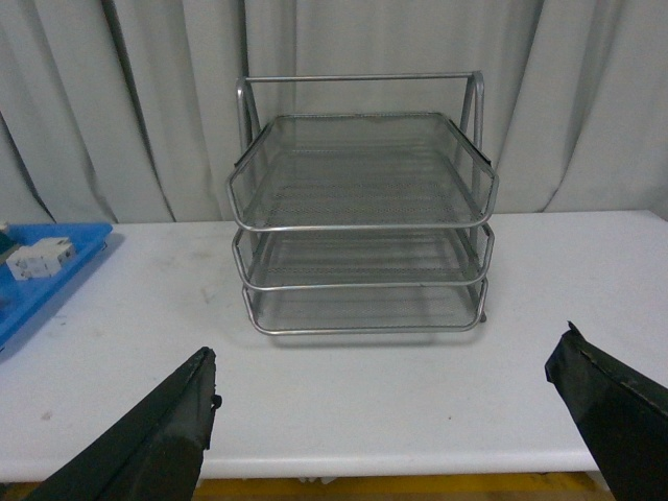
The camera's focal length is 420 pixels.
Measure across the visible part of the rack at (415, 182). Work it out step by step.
Physical size: about 24.7 cm
Edges: (232, 207), (494, 200)
Size in the image = sqrt((494 - 232)^2 + (207 - 200)^2) = 262 px
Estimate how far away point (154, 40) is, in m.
0.585
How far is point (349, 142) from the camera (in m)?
0.679
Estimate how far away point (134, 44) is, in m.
0.582
